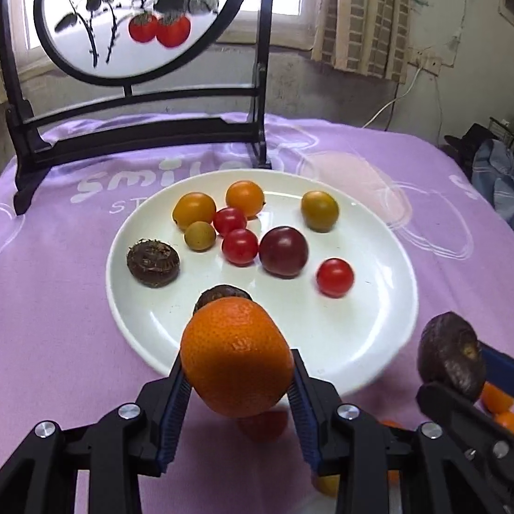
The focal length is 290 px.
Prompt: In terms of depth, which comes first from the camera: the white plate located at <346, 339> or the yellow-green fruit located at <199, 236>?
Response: the white plate

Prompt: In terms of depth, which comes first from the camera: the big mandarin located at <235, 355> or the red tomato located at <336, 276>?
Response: the big mandarin

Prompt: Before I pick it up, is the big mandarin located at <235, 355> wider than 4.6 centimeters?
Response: no

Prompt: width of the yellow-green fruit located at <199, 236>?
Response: 2.7 centimeters

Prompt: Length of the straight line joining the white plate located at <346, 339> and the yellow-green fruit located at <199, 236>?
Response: 15.0 centimeters

